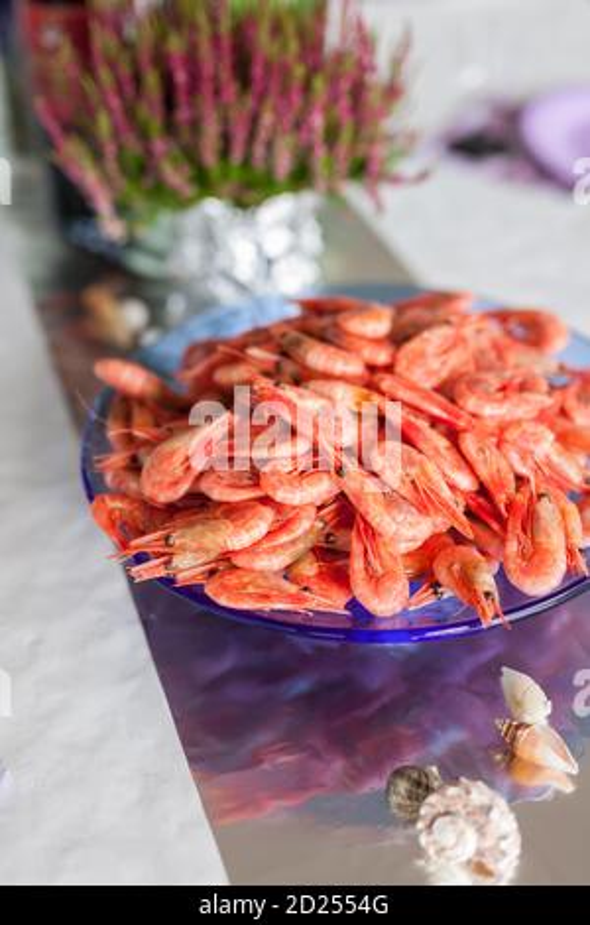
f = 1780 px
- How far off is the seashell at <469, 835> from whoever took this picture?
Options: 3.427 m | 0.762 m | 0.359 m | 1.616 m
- 0.762 m
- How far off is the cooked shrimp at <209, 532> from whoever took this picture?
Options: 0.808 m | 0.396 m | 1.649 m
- 0.808 m
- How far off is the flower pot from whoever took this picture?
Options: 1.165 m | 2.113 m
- 1.165 m
